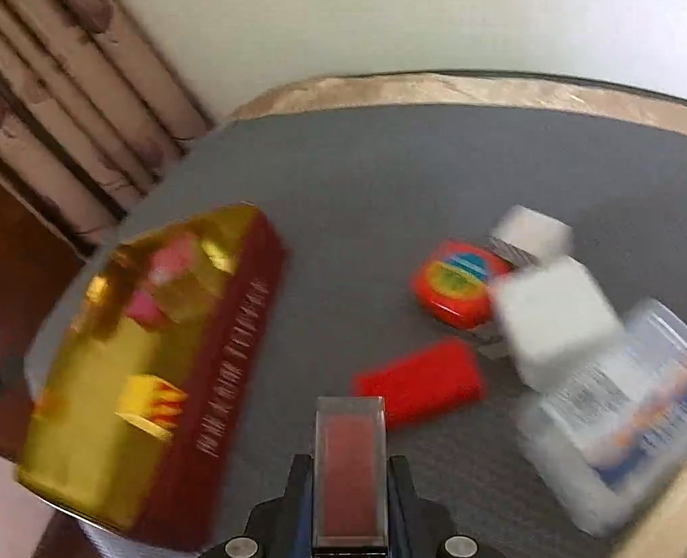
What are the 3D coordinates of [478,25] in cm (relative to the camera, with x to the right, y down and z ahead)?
(15.5, -31.3, 41.9)

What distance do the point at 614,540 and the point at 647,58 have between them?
0.458 m

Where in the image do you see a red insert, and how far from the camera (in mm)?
(352,464), 94 mm

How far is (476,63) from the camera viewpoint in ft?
1.513

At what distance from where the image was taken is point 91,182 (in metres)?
0.804

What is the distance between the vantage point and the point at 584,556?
0.119 metres

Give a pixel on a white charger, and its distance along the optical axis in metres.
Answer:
(554,309), 0.169 metres

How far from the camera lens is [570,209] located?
24.3cm

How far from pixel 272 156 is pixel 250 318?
0.260 m

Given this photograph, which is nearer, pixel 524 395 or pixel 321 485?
pixel 321 485

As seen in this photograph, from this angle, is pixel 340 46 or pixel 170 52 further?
pixel 170 52

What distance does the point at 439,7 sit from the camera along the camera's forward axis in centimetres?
42.7

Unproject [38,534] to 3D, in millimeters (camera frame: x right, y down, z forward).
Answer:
(-1012, 758, 890)

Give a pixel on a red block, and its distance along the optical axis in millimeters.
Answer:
(419, 383), 197 millimeters

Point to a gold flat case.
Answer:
[669, 532]

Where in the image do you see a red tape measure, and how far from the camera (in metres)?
[456,282], 0.222 metres

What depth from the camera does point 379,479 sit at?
0.090m

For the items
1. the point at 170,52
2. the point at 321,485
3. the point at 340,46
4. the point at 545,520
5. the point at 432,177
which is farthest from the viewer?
the point at 170,52

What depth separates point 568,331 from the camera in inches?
6.14

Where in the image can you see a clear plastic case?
(635, 404)

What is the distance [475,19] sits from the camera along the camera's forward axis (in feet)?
1.359

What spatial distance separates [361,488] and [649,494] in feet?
0.417

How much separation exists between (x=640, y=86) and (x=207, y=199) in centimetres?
50.9
